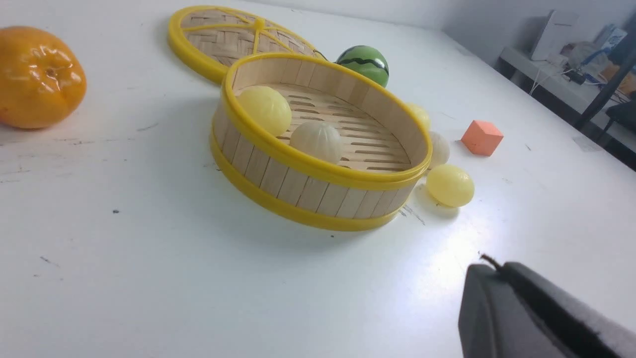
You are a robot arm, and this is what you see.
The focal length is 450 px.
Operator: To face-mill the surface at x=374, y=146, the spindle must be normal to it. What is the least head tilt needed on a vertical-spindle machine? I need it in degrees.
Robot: approx. 1°
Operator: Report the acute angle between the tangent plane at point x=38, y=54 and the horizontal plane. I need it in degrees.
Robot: approx. 49°
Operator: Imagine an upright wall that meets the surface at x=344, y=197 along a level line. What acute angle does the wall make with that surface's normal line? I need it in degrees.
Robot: approx. 87°
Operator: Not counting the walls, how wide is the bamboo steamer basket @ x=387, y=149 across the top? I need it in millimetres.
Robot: approx. 208 mm
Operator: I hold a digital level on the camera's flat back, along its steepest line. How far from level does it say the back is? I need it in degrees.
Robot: approx. 56°
